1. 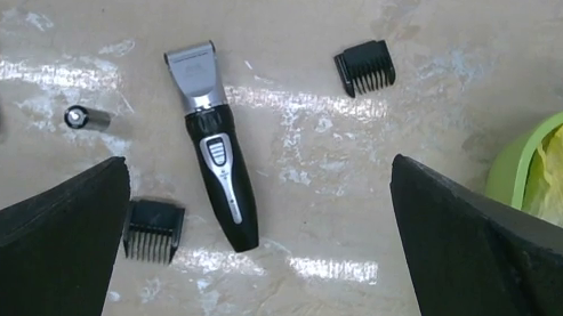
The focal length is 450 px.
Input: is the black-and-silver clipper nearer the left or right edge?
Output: left
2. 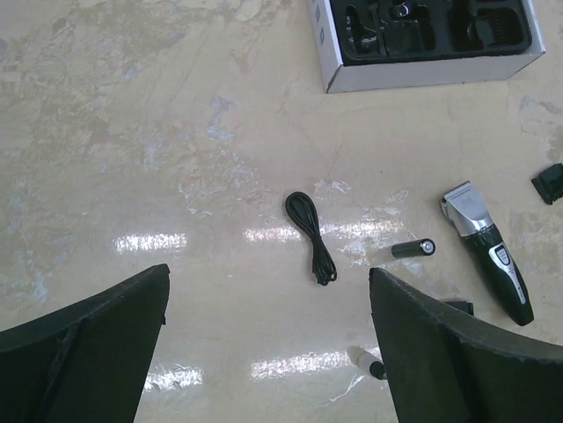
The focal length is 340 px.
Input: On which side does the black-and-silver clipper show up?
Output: right
